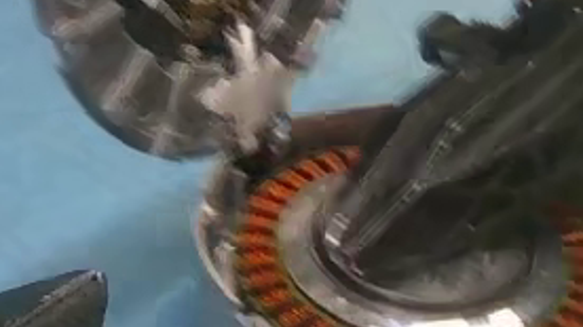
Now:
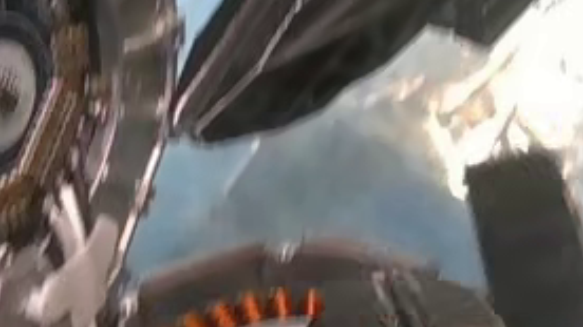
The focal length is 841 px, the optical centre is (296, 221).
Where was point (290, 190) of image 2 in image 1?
hidden
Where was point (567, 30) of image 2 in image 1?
out of view
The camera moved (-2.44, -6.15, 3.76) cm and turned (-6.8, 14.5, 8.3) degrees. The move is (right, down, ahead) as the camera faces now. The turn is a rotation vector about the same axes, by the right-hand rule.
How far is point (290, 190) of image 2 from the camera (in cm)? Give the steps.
In image 1: hidden, so can't triangulate
Estimated depth ≈ 24.2 cm
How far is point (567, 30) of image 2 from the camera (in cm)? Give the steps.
In image 1: out of view, so can't triangulate
Estimated depth ≈ 32.5 cm
